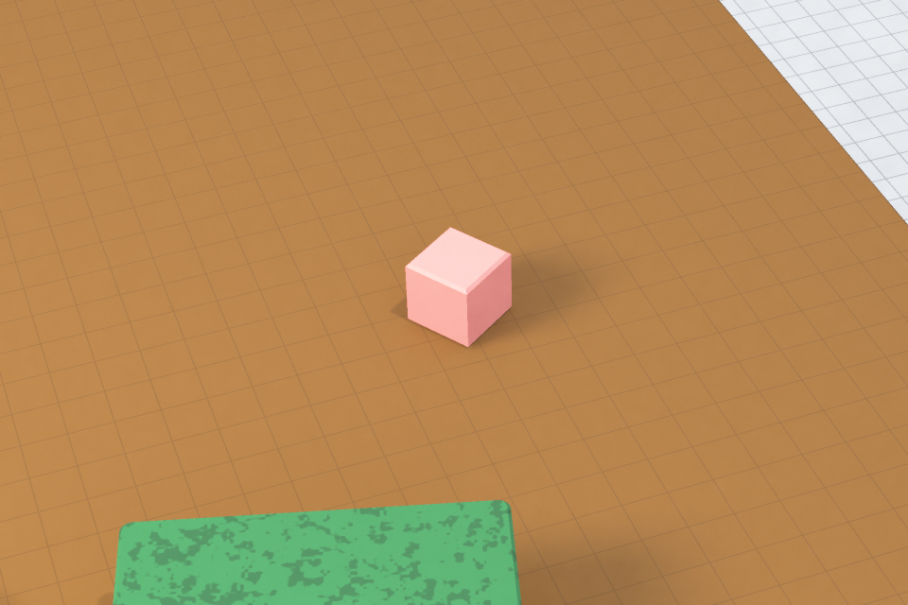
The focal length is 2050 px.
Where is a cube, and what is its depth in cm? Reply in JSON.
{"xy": [459, 286], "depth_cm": 63.8}
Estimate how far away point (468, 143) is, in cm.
73.4
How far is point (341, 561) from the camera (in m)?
0.54
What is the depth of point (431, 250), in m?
0.65
